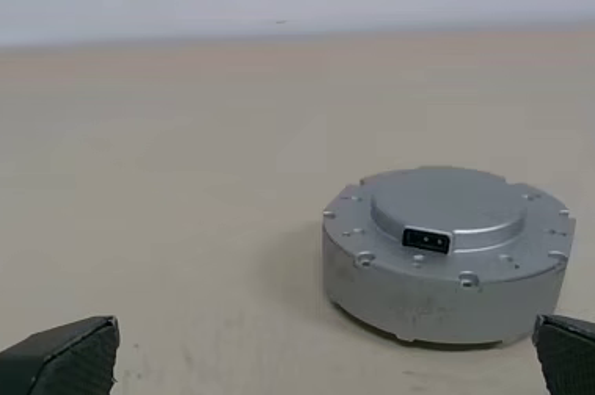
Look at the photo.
Q1. Looking at the picture, what's the actual width of the round silver motor housing at 438,254 in inches? Answer in JSON.
A1. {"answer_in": 3.0}

Q2. What depth does the camera see the round silver motor housing at 438,254 at in inches? Answer in JSON.
A2. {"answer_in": 7.5}

